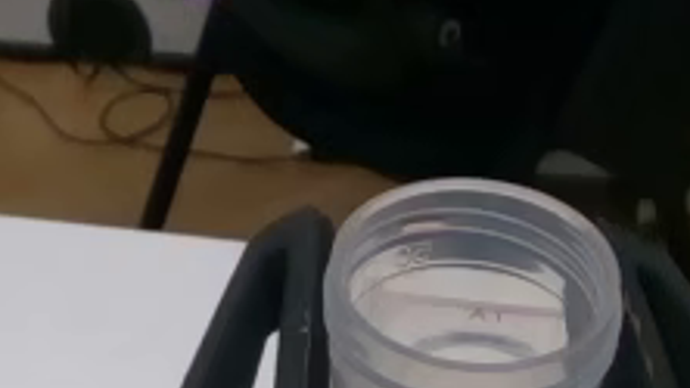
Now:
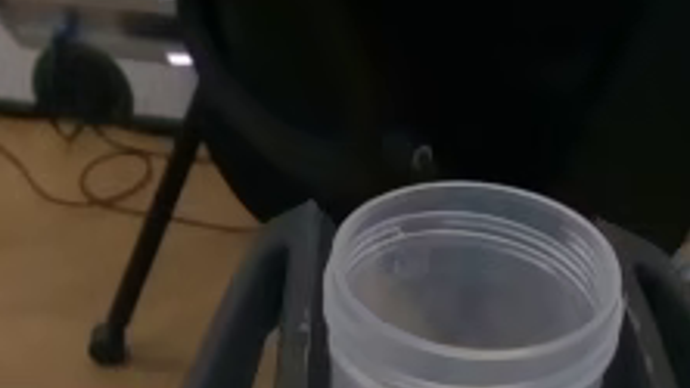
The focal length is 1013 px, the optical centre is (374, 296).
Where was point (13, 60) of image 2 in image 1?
[28, 1]
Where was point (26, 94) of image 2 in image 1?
[42, 36]
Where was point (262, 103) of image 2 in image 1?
out of view
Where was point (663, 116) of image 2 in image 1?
out of view
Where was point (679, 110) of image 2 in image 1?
out of view
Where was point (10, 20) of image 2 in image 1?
out of view
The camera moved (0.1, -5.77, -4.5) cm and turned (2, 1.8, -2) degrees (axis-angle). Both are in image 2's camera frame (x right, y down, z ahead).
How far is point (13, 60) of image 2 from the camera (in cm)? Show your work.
In image 1: (28, 1)
Lens distortion: small
Without the rotation = (28, 1) rotated by (-2, -1.8, 2) degrees = (6, 24)
Parallax in y = 24 − 60 = -36 px
Pixels from centre = 24 − 296 = -272 px
Depth = (focal length × move down − pixels from centre × move ahead) / parallax = (1013 × (-5.77) − (-272) × (-4.5)) / (-36) = (-5845.01 − 1224) / (-36) = -7069.01 / (-36) = 196.4 cm
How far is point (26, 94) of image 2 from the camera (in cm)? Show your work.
In image 1: (42, 36)
Lens distortion: small
Without the rotation = (42, 36) rotated by (-2, -1.8, 2) degrees = (18, 59)
Parallax in y = 59 − 94 = -35 px
Pixels from centre = 59 − 296 = -237 px
Depth = (focal length × move down − pixels from centre × move ahead) / parallax = (1013 × (-5.77) − (-237) × (-4.5)) / (-35) = (-5845.01 − 1066.5) / (-35) = -6911.51 / (-35) = 197.5 cm
